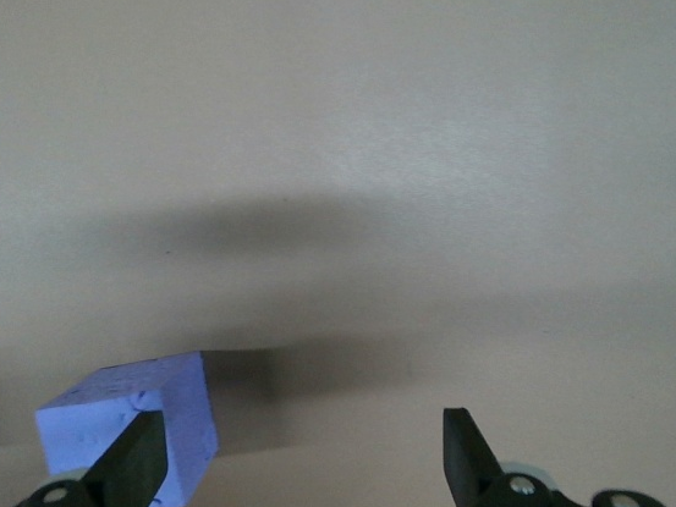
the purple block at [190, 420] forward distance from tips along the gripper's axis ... 81 mm
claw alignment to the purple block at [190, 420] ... left: 66 mm and down: 43 mm
